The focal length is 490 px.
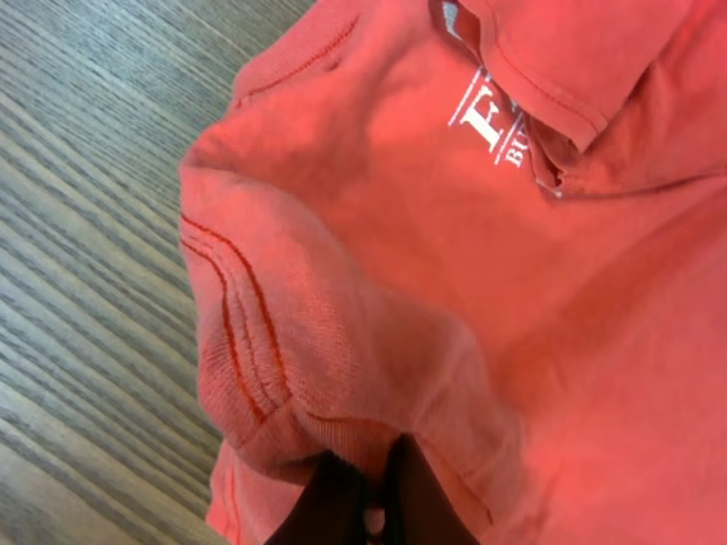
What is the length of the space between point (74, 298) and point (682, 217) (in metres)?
0.245

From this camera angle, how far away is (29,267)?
0.590 feet

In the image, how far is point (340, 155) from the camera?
0.591ft

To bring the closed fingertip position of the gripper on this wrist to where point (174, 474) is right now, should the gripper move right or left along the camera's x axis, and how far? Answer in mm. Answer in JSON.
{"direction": "left", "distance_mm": 76}

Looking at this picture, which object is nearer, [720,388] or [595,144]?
[595,144]

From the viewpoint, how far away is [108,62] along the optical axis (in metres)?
0.179

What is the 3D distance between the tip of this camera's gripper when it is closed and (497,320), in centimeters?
11.5

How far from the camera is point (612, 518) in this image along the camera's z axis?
21.1cm

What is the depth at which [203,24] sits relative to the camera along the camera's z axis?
0.184 meters

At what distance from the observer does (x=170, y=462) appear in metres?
0.194

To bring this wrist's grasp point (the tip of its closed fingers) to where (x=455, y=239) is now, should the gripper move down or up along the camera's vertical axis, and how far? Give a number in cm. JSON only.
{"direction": "up", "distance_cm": 4.7}

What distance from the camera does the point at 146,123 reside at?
183 mm

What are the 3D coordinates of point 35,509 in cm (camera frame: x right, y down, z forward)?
(-12.3, 8.9, 18.7)

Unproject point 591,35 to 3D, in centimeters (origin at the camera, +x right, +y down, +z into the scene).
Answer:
(7.9, -8.2, 16.7)

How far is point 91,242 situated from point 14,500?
10.1cm

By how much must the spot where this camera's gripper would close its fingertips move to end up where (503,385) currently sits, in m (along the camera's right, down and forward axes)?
(0.054, 0.011, 0.101)

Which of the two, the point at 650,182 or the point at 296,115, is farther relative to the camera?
the point at 650,182

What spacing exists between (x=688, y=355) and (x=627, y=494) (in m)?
0.067

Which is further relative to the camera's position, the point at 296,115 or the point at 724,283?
the point at 724,283

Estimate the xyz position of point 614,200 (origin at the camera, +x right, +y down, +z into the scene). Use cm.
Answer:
(10.4, -3.0, 20.0)

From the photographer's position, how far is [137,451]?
0.192 m

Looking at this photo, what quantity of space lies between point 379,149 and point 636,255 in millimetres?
117

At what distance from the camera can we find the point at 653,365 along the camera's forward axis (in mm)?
206

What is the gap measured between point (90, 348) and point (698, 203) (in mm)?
254

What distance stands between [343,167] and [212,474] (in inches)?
5.16
